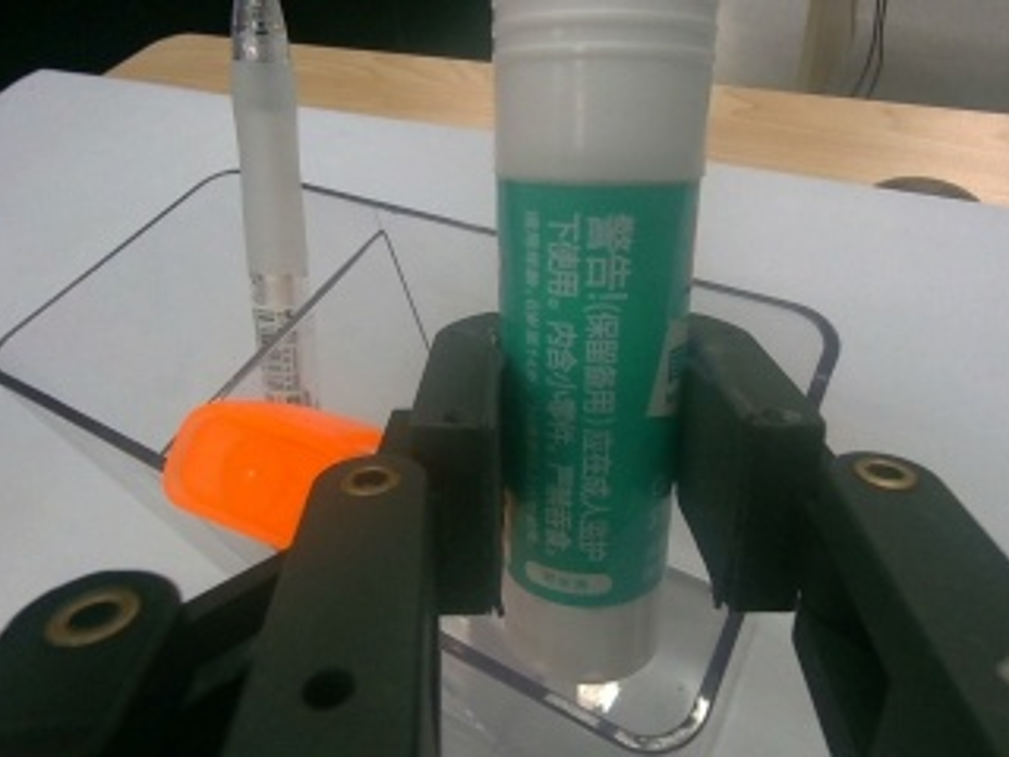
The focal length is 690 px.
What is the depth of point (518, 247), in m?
0.087
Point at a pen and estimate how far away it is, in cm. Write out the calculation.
Pixel: (263, 70)
Endpoints: (245, 204), (301, 199)
Span in pixels = √((301 - 245)² + (204 - 199)²) = 56 px
Actual span ≈ 1.0 cm
Distance = focal length · actual span / span in pixels = 690 · 1.0 / 56 = 12.3 cm
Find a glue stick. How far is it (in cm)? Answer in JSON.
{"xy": [600, 61], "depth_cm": 7.6}
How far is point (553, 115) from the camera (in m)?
0.079
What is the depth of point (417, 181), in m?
0.320
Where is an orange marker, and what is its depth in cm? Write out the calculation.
Pixel: (253, 449)
Endpoints: (239, 532), (292, 403)
Span in pixels = √((292 - 239)² + (532 - 403)²) = 139 px
Actual span ≈ 1.7 cm
Distance = focal length · actual span / span in pixels = 690 · 1.7 / 139 = 8.4 cm
